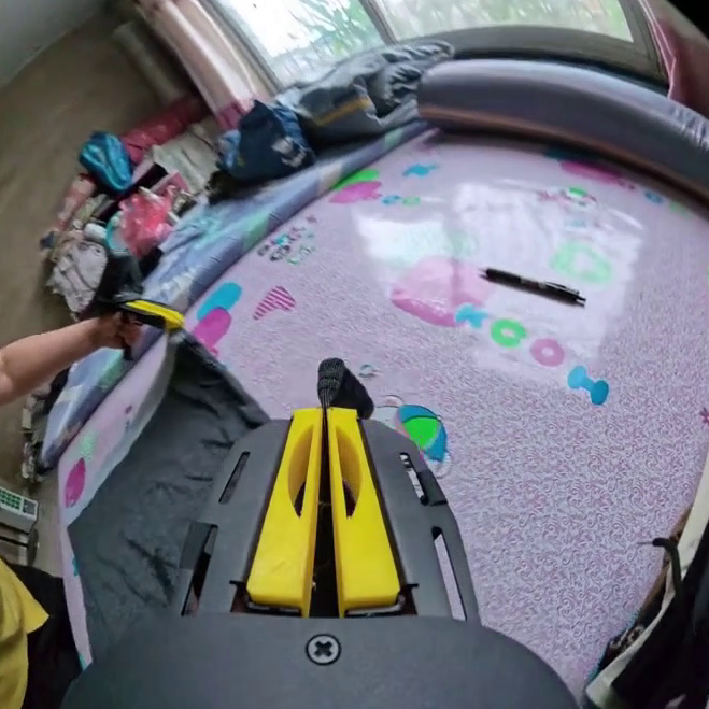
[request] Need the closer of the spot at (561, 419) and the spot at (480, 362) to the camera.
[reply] The spot at (561, 419).
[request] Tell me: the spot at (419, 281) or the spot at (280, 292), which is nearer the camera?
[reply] The spot at (419, 281).
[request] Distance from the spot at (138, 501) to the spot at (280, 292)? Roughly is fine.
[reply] 469 mm.
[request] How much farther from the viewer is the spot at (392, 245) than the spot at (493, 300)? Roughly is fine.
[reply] 151 mm.
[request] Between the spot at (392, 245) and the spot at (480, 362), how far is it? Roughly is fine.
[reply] 292 mm.
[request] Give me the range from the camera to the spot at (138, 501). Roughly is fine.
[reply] 389 mm.
